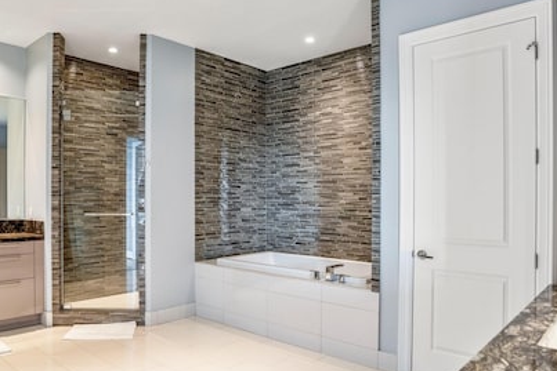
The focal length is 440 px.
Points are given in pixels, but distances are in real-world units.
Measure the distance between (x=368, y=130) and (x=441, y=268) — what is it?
1993 millimetres

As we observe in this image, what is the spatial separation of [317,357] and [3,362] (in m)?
2.45

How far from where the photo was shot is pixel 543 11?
270cm

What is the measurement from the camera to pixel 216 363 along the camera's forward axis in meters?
3.31

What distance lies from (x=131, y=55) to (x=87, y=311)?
2838mm

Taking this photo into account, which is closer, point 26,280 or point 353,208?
point 26,280

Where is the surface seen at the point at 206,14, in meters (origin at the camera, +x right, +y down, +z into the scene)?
(-0.64, -1.51, 3.80)

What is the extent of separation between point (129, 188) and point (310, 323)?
232cm

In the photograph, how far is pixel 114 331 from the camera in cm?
396

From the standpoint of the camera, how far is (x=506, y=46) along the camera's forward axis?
2817mm

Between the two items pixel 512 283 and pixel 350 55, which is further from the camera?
pixel 350 55

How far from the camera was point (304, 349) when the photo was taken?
3.66 m

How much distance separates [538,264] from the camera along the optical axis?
2.71m

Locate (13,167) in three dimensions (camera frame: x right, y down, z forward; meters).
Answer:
(-2.78, -0.19, 4.29)

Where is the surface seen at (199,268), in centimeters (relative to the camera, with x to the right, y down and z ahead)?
(-84, 87, 453)

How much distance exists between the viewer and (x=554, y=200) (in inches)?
72.0

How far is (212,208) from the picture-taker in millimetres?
4809

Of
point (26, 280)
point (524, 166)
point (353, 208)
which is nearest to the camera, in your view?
point (524, 166)

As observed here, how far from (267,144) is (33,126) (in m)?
2.69

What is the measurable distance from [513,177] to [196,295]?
10.3ft

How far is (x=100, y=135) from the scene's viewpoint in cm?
471

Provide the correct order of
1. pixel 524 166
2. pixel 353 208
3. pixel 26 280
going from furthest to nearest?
pixel 353 208, pixel 26 280, pixel 524 166

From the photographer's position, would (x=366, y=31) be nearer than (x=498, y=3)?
No
